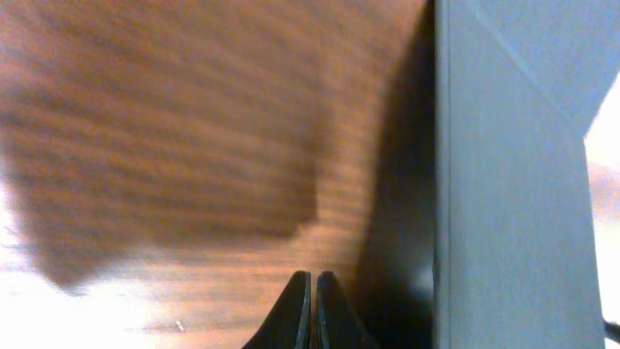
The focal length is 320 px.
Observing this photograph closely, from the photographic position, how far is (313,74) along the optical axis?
0.094 metres

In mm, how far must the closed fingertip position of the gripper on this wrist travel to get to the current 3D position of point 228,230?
30

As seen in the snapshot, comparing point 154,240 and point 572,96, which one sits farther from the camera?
point 572,96

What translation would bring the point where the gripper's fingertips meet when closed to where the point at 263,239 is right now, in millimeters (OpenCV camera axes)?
(-15, -12, 9)

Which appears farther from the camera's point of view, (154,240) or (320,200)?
(320,200)

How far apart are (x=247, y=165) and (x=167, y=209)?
0.025 m

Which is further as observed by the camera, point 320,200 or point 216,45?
point 320,200

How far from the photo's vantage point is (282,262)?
0.112m

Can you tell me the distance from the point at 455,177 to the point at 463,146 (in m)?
0.014

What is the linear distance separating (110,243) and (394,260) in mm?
119

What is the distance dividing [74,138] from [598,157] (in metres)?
0.373

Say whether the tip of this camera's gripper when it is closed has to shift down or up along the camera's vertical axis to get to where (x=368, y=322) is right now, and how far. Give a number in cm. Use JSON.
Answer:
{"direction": "down", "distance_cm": 4.0}

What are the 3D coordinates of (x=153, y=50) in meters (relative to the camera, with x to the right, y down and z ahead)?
(-0.035, -0.028, 0.070)

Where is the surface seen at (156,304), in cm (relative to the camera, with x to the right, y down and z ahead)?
(-4.5, 3.8, 9.1)

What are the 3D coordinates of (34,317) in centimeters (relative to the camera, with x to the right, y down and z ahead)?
(-6.6, 3.4, 7.4)

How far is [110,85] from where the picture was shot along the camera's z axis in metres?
0.067

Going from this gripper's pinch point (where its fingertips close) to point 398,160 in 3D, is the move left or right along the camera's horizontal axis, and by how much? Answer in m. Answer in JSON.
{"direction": "right", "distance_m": 0.036}

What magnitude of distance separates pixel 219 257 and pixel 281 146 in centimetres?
3.9

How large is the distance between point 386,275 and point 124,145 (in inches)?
4.90

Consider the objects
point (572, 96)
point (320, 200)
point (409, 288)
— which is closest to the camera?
point (320, 200)

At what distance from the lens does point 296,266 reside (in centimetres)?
11.7

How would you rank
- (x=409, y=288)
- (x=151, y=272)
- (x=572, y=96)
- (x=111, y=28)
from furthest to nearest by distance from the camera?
1. (x=572, y=96)
2. (x=409, y=288)
3. (x=151, y=272)
4. (x=111, y=28)

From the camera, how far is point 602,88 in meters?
0.233

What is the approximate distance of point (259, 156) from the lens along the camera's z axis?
93mm

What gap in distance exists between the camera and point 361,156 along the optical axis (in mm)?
116

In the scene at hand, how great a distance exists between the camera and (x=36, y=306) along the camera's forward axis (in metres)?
0.073

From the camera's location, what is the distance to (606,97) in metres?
0.244
